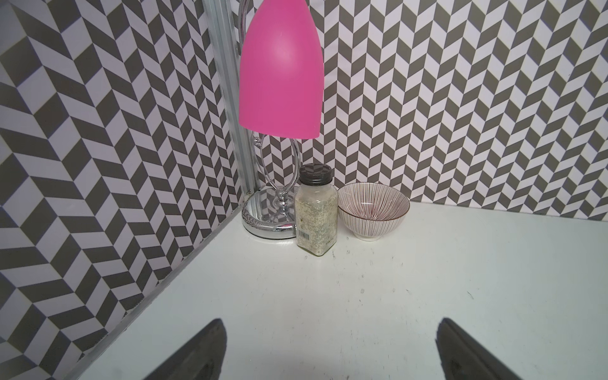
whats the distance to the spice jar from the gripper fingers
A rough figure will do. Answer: Measured at the fingertips, my distance to the spice jar is 19 centimeters.
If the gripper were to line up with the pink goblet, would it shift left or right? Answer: To reach the pink goblet, the hand has to go left.
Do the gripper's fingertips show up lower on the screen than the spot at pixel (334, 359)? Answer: No.
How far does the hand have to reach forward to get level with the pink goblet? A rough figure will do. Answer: Ignoring sideways offset, the pink goblet is ahead of the fingertips along the gripper's axis by 14 centimeters.
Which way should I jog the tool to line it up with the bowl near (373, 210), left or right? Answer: To grasp the bowl, the jaws have to slide right.
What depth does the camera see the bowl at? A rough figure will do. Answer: The distance from the camera to the bowl is 37 centimeters.
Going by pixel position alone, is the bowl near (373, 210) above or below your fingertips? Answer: In the photo, the bowl near (373, 210) is above the fingertips.
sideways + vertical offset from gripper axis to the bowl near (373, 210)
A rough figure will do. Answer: To line the gripper up with the bowl near (373, 210) in its own frame, it should move 8 centimeters right and 8 centimeters down.
